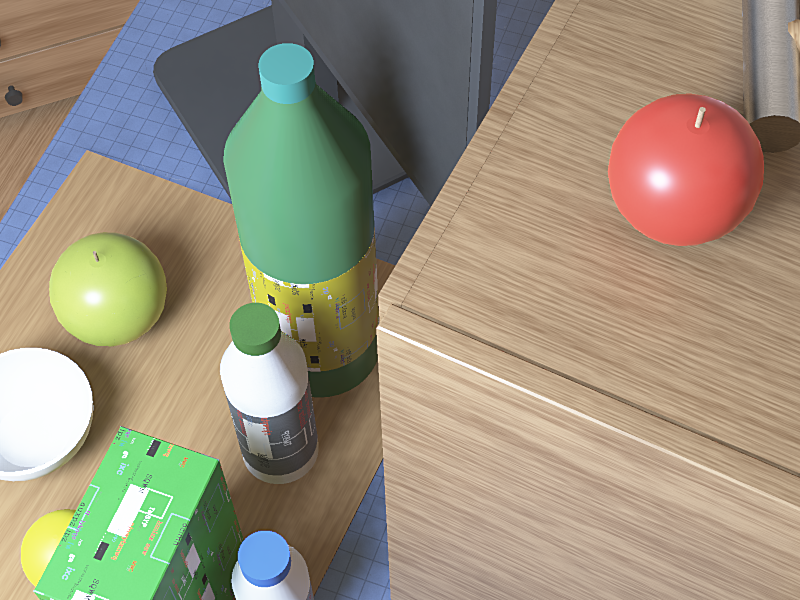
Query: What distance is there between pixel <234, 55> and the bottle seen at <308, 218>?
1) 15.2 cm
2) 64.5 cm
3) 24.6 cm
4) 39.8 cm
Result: 4
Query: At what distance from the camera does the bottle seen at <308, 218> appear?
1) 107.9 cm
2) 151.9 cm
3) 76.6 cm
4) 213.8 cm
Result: 3
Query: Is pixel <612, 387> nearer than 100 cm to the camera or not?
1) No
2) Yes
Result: 2
